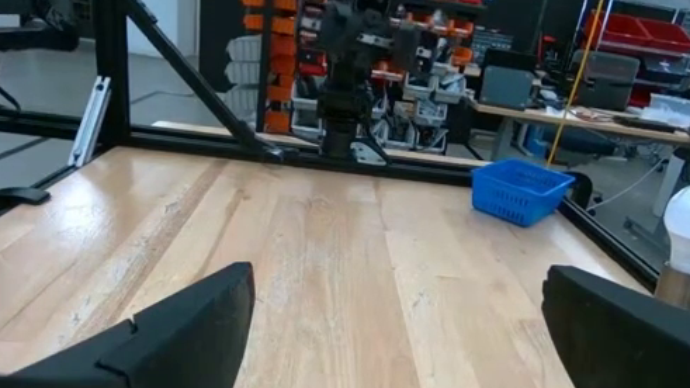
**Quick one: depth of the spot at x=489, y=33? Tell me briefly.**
The depth is 3.268 metres.

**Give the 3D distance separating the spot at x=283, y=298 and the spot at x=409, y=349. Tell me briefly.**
About 0.121 metres apart.

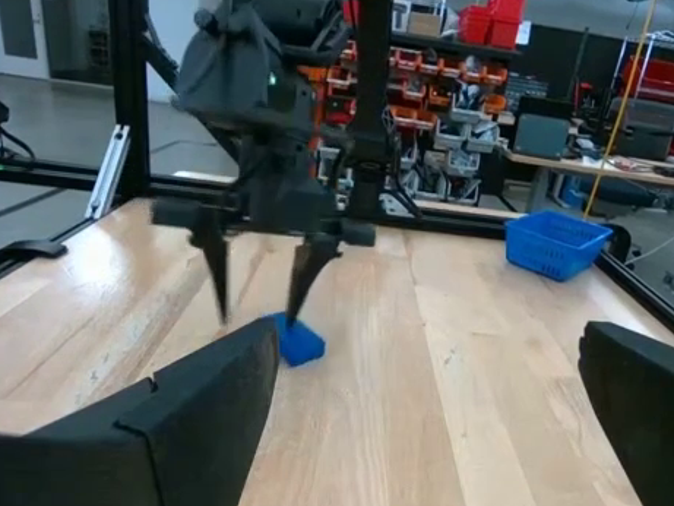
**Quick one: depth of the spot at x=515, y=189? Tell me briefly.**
The depth is 3.416 metres.

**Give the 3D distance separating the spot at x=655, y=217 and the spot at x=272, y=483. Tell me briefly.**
About 3.900 metres apart.

